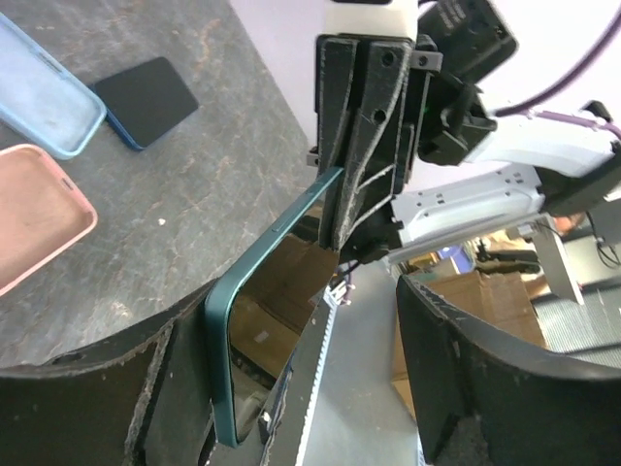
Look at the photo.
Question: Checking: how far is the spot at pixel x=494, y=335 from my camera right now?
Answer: I'd estimate 8.7 cm.

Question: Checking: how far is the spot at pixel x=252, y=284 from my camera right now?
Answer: I'd estimate 14.9 cm.

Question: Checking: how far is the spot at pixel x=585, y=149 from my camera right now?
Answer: I'd estimate 41.6 cm.

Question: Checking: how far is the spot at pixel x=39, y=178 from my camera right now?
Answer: I'd estimate 28.3 cm.

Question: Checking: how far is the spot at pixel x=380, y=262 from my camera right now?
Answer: I'd estimate 91.0 cm.

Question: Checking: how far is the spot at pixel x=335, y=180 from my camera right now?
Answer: I'd estimate 21.5 cm.

